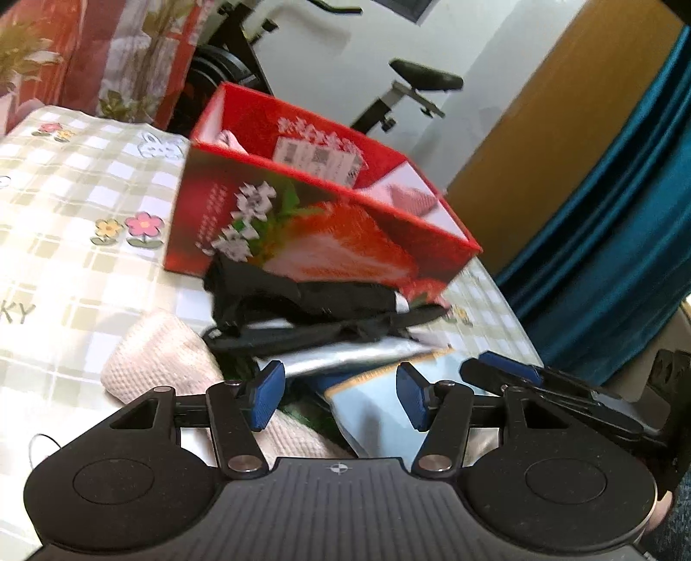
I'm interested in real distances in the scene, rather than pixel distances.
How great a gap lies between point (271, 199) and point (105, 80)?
0.633 metres

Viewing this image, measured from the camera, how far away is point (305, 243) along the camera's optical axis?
0.910ft

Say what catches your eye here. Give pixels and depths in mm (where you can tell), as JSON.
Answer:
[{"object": "wooden door", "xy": [540, 108], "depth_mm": 597}, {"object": "silvery pouch", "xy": [346, 358], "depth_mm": 212}, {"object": "cream knit cloth", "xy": [160, 358], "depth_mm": 175}, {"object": "blue curtain", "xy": [613, 216]}, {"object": "black strap-like garment", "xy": [311, 302], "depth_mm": 288}, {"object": "pink cloth", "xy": [406, 199], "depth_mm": 404}]

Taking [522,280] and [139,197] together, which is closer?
[139,197]

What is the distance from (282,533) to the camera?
0.041m

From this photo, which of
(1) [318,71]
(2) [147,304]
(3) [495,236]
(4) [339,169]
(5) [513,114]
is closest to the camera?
(2) [147,304]

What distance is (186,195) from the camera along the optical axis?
21.7 centimetres

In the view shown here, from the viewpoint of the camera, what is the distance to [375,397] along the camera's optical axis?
20.0 cm

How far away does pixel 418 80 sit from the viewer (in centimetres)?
82.4

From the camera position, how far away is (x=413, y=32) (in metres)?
0.944

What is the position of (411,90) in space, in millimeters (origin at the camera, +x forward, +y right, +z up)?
(882, 232, 659)

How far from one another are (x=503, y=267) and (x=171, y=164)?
92.7 cm

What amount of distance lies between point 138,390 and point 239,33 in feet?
3.582

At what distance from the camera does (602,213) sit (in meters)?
0.693

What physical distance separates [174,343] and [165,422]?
0.454 feet

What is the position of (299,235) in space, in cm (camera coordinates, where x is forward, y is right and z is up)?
(27.0, -3.5, 4.8)

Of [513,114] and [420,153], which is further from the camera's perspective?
[420,153]

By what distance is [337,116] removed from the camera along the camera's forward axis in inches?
47.09
